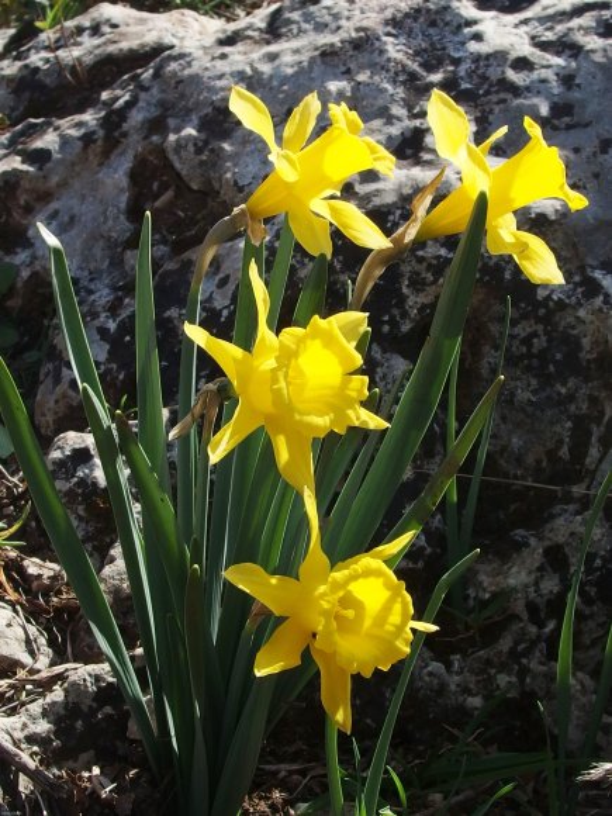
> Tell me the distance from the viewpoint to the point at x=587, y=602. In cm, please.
65.7 centimetres.
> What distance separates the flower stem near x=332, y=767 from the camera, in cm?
52.2 centimetres.
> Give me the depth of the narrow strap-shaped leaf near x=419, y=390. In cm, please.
53.6 centimetres.
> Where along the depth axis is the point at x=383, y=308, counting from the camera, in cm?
72.1 centimetres.
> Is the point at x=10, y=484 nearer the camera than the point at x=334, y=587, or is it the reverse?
The point at x=334, y=587.
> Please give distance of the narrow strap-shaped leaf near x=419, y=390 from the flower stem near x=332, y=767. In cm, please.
12.9 centimetres.
